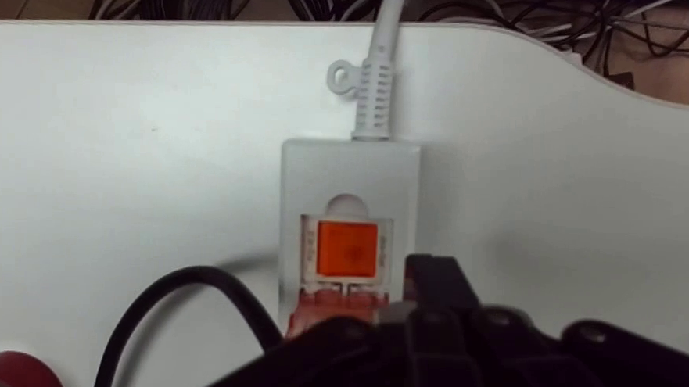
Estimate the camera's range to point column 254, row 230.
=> Somewhere near 245 millimetres.
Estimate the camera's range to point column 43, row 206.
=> Somewhere near 255 millimetres.
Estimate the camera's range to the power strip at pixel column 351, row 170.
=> Somewhere near 198 millimetres.
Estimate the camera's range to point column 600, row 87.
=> Somewhere near 222 millimetres.
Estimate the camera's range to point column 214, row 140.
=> Somewhere near 242 millimetres.
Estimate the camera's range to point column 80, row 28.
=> Somewhere near 241 millimetres.
